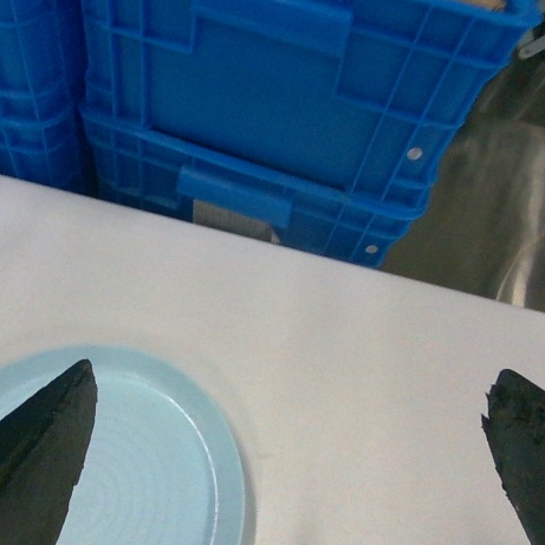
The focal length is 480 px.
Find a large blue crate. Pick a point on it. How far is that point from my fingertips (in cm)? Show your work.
Where the fingertips would meet: pixel (291, 379), depth ≈ 10.1 cm
Large blue crate: pixel (341, 83), depth ≈ 33.5 cm
Forward = object depth − fingertip depth = 33.5 − 10.1 = 23.4 cm
Right of the fingertips ≈ 5.6 cm
Down from the fingertips ≈ -15.7 cm
Distance = √(forward² + right² + down²) = √(23.4² + 5.6² + (-15.7)²) = 28.7 cm
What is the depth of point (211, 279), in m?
0.382
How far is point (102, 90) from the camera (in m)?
0.384
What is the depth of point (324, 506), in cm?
28.2
